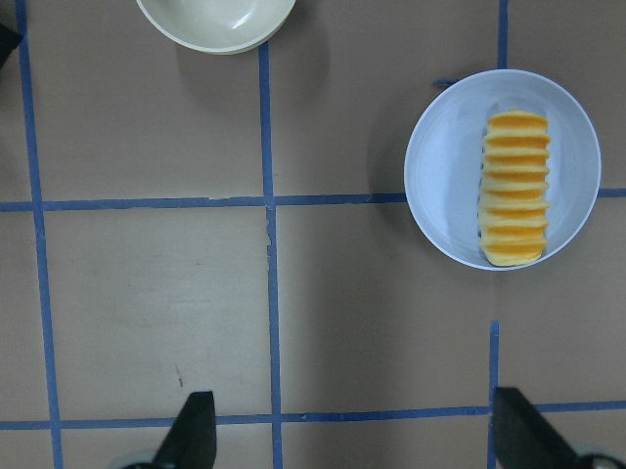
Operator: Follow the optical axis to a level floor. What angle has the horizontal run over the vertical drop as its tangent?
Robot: 6°
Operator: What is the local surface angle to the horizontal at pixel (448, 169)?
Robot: 3°
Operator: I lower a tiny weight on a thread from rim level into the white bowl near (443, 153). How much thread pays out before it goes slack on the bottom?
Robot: 26 mm
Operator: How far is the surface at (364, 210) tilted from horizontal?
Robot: 0°
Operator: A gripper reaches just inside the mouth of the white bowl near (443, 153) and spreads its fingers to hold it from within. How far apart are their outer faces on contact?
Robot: 190 mm
